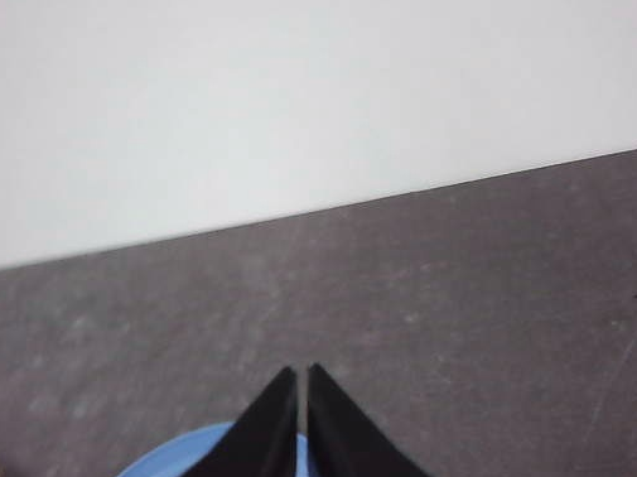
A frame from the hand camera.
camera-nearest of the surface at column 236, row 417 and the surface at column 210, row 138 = the surface at column 236, row 417
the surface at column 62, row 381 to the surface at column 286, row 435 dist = 0.573 meters
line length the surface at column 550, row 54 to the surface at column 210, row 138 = 0.434 meters
